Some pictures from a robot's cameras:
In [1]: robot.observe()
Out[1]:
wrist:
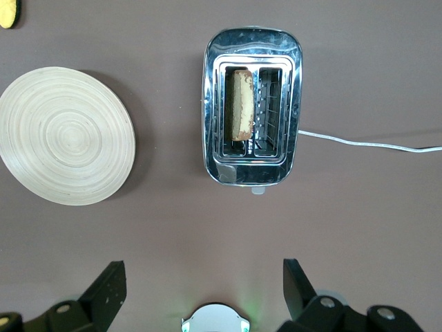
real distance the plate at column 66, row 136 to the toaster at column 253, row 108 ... 18 in
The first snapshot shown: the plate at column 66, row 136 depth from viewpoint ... 24 in
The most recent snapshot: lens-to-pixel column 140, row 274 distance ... 28 in
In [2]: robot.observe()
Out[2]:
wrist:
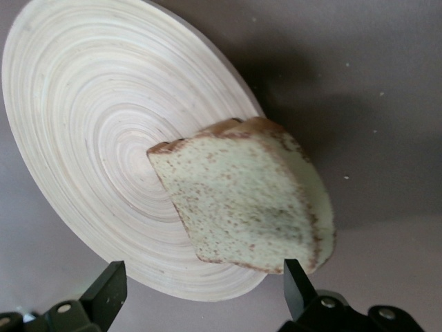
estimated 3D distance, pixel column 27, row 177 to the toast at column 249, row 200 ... 16 in
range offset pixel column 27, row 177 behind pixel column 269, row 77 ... 9 in
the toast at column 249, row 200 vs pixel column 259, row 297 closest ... The toast at column 249, row 200
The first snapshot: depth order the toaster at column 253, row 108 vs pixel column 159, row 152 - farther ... Pixel column 159, row 152
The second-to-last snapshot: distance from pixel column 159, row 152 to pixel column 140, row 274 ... 13 in
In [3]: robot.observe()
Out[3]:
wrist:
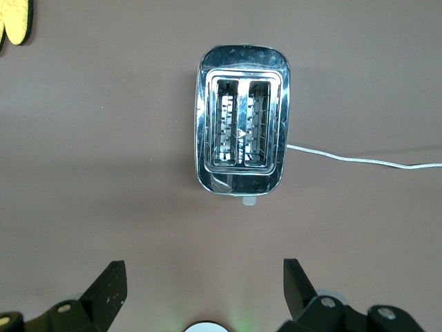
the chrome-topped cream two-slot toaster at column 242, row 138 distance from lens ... 18 in
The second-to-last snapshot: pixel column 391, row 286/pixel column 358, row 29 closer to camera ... Pixel column 358, row 29
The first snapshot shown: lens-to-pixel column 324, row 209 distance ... 26 in
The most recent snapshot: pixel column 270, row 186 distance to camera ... 18 in
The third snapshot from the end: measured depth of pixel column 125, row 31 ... 22 in
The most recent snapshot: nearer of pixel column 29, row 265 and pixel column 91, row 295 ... Pixel column 91, row 295
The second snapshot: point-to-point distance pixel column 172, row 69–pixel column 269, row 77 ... 3 in
